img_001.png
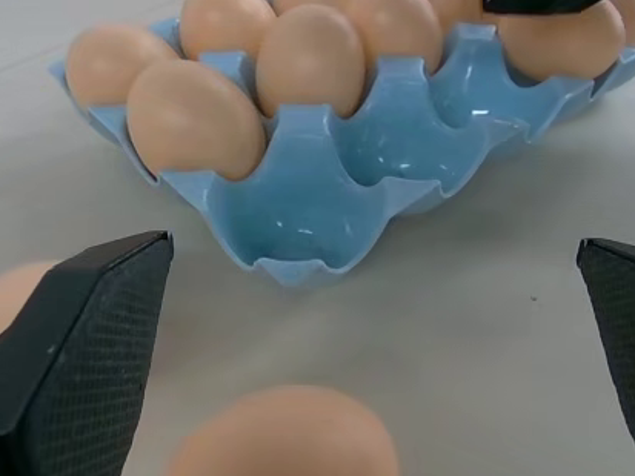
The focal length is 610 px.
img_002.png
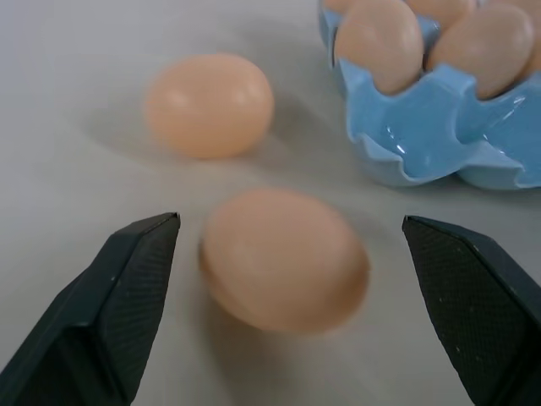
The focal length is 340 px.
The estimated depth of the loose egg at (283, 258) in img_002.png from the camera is 80 mm.
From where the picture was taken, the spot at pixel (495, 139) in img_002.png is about 140 mm away.
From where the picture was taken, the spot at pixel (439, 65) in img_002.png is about 135 mm away.
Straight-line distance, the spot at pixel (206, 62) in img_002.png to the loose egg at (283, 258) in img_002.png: 81 mm.
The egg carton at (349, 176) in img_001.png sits 175 mm from the camera.
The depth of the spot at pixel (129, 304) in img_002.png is 66 mm.
